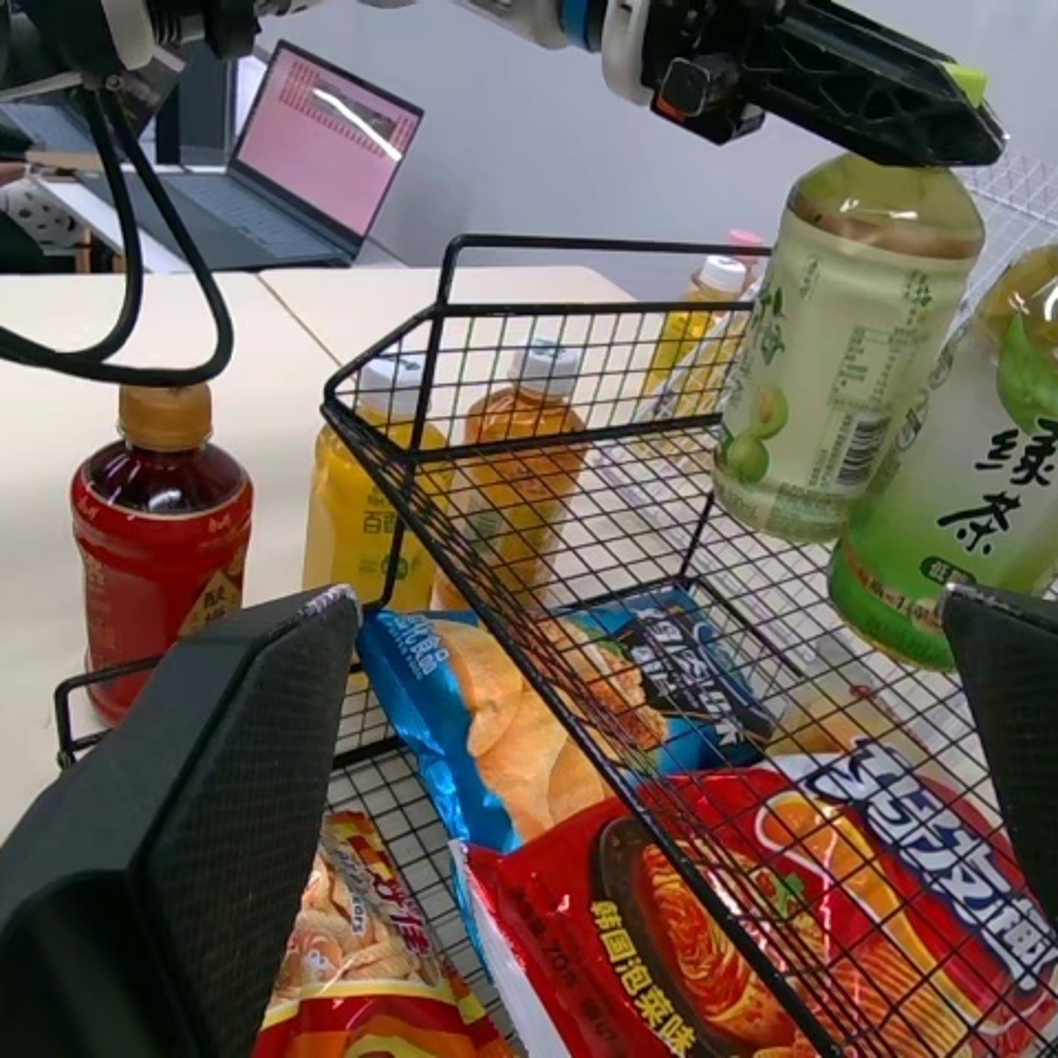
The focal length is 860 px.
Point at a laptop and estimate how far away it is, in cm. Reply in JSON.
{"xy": [303, 188], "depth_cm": 111.0}
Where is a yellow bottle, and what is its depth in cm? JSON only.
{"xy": [351, 516], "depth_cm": 36.6}
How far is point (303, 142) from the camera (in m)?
1.13
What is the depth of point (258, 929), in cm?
7.1
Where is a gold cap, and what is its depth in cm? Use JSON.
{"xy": [159, 419], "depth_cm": 30.0}
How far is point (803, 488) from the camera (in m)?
0.28
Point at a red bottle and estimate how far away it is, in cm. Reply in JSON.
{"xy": [159, 501], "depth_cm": 30.7}
